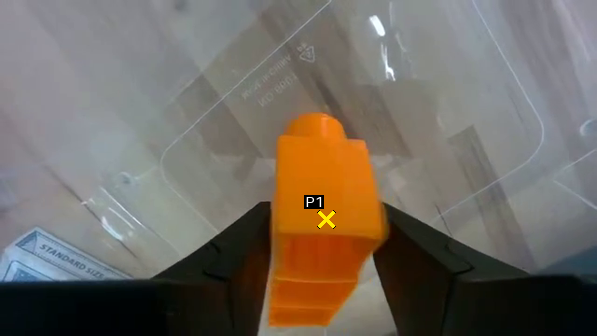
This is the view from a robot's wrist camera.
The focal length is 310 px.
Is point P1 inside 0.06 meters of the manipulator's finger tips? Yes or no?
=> yes
